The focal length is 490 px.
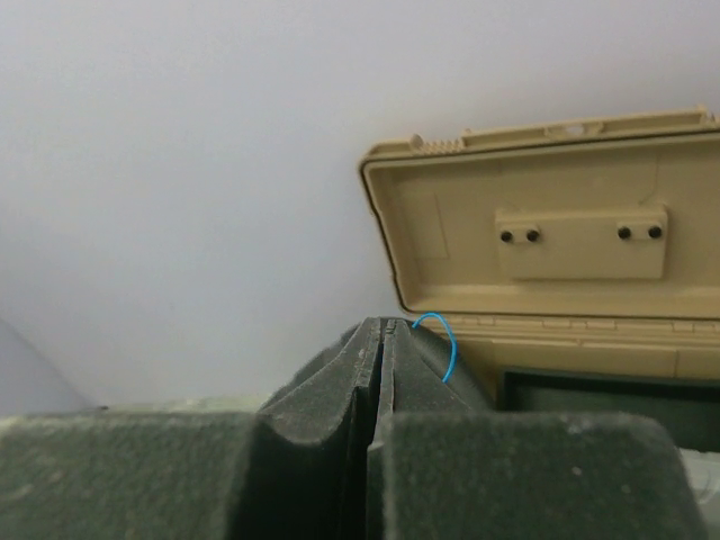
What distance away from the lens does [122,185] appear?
2.084 feet

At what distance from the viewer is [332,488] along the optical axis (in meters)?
0.052

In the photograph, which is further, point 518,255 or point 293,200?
point 293,200

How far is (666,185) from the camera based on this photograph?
0.450 m

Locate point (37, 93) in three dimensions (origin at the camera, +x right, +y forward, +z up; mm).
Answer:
(-359, 573, 197)

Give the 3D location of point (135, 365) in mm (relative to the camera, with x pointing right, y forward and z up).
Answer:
(-389, 884, -166)

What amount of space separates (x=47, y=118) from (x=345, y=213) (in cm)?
35.9

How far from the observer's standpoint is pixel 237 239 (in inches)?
25.94

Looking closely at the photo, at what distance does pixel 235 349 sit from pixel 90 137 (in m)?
0.373

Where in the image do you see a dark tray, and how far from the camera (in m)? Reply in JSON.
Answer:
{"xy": [637, 399], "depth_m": 0.551}

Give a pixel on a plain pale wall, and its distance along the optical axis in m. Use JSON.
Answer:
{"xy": [142, 169], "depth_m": 0.614}

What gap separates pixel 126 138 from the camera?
1.935 feet

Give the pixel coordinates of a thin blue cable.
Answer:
(453,347)

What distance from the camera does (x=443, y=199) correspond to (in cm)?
55.4

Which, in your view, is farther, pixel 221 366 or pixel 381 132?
pixel 221 366

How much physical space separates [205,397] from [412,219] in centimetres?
55.6

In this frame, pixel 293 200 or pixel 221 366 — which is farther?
pixel 221 366

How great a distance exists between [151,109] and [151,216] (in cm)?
15.2

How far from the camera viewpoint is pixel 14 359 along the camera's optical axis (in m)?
0.870

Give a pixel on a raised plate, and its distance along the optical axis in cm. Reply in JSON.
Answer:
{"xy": [581, 242], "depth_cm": 50.6}

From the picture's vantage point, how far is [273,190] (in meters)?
0.599
